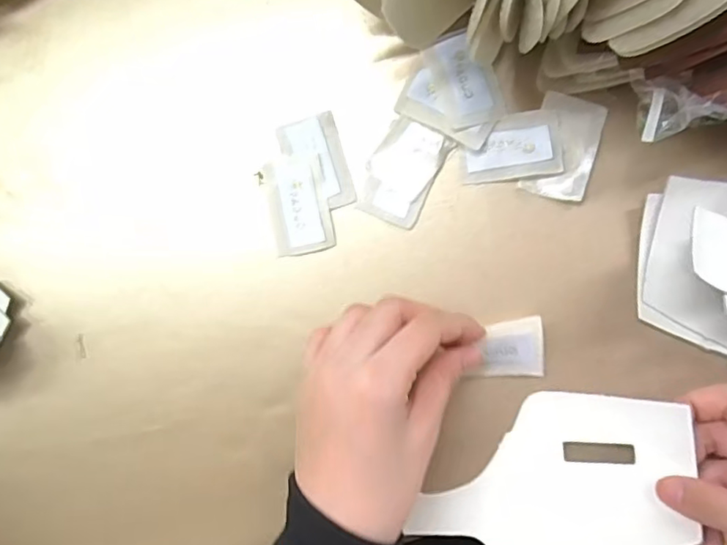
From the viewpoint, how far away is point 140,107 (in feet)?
1.11

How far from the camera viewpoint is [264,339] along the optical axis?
332mm

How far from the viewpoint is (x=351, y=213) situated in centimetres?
32.8

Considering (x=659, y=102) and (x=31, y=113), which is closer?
(x=659, y=102)

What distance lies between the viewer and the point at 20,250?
34.6 centimetres

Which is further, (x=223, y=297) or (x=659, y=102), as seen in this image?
(x=223, y=297)

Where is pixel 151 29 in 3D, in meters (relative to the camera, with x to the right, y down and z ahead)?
(-0.125, -0.143, 0.338)

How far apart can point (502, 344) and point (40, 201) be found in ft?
0.92

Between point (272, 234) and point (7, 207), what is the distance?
6.40 inches

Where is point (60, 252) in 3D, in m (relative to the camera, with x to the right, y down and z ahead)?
(-0.180, -0.012, 0.342)

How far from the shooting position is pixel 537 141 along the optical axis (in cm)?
31.3

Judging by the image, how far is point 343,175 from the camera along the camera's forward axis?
327 mm

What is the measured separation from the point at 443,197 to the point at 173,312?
170 mm

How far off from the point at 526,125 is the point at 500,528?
21.9cm

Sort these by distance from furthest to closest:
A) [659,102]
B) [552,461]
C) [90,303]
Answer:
[90,303] → [552,461] → [659,102]

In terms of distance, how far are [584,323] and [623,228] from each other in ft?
0.18

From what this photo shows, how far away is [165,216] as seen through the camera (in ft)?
1.11

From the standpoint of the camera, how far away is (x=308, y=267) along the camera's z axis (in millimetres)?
331

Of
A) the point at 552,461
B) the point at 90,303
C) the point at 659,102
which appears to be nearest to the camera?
the point at 659,102

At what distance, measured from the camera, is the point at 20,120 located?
0.34m

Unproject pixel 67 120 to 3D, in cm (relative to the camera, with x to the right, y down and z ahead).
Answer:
(-17.5, -9.0, 33.9)

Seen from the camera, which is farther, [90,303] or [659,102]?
[90,303]

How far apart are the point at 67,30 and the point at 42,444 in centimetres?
24.7
